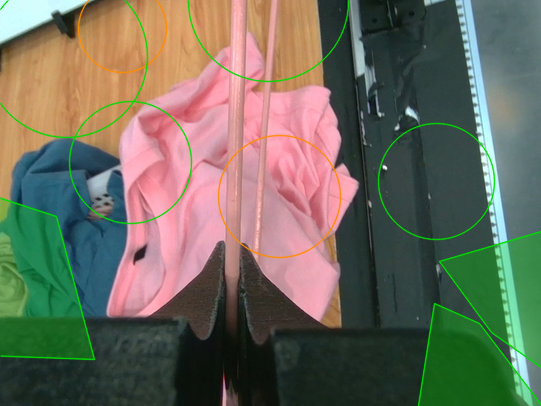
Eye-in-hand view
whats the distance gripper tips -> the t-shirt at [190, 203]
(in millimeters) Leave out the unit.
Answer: 193
